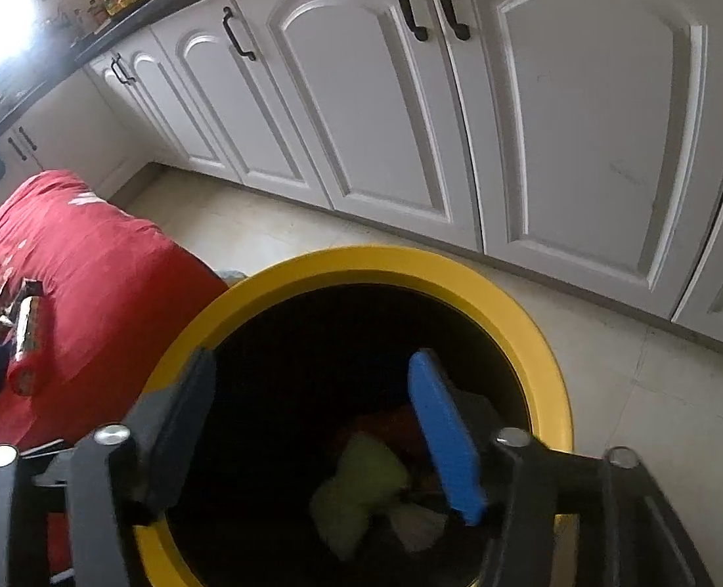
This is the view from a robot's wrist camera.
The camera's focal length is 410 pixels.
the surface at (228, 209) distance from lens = 1.280 meters.
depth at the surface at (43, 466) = 0.062 meters.
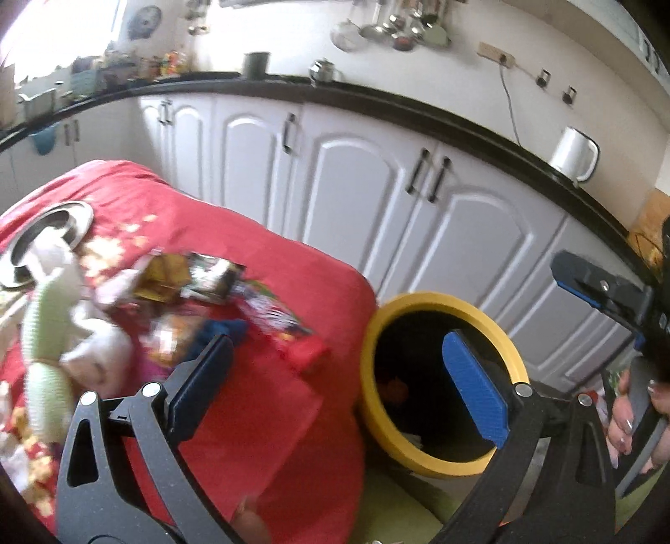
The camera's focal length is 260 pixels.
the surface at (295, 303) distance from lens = 0.238 meters.
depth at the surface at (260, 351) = 0.191 meters.
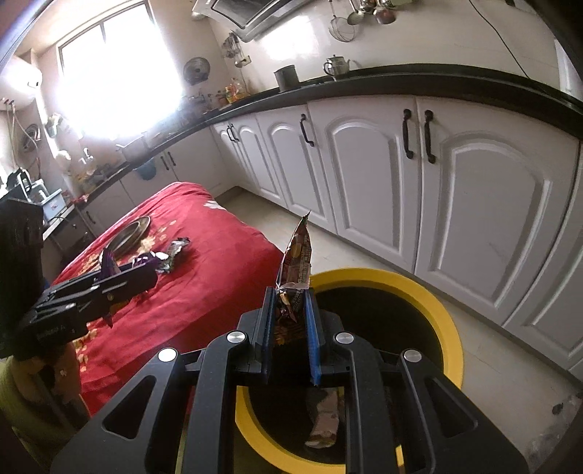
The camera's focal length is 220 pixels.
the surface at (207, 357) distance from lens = 0.066 meters.
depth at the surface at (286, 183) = 1.122 meters.
